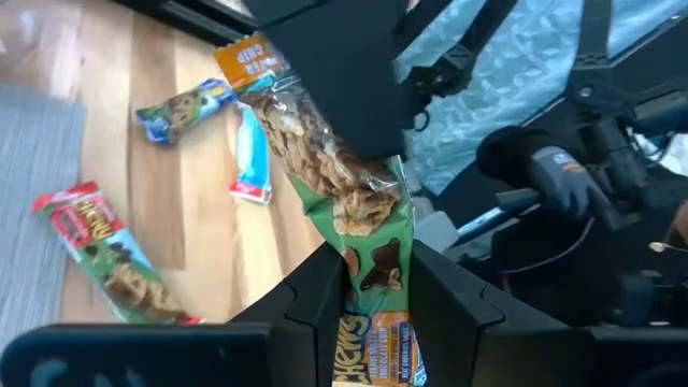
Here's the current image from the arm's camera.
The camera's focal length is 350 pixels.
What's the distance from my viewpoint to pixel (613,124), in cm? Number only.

47.9

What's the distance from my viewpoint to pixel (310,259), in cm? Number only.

8.7

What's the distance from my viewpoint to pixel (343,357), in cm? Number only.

9.9

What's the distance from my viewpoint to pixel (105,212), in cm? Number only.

24.4

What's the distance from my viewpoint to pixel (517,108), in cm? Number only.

210.6

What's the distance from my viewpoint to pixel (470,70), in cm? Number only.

63.4

